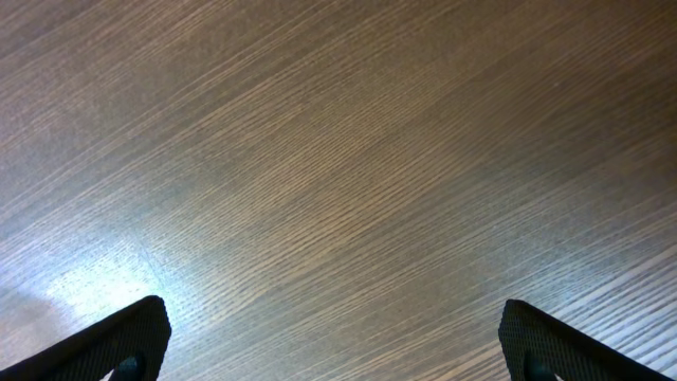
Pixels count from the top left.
What's the spatial distance between the surface at [220, 301] and the surface at [267, 257] in metres?
Answer:
0.051m
Looking at this photo, what's the depth of the surface at [144, 164] in metres?
Answer:
0.268m
Estimate depth: the surface at [189, 48]. [metres]
Answer:
0.263m
What depth does the camera see the surface at [267, 257] at in metres?
Answer:
0.262m
Work out how far the surface at [571, 205] is from the surface at [305, 223]. [metres]
Answer:
0.193m
How far is the surface at [434, 239] from me, looking through this camera in metres?
Answer:
0.252m
Along the viewing direction, how far away is the surface at [220, 301] in metres?
Answer:
0.266m
